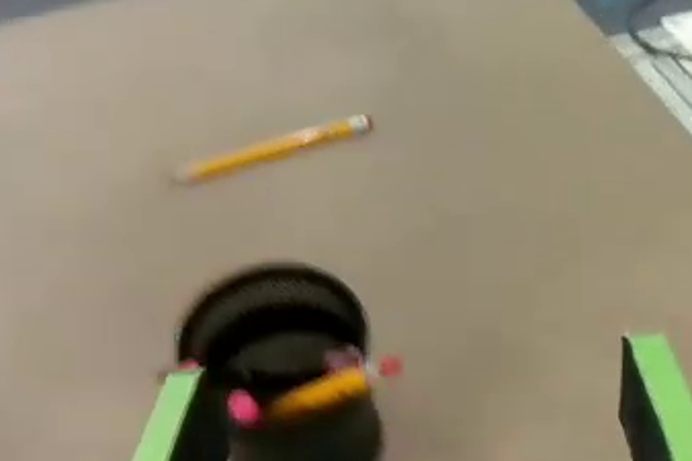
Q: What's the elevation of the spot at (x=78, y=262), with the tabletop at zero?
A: 0.0 inches
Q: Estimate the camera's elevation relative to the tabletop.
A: 14.3 inches
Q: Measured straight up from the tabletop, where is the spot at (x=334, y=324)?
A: 3.1 inches
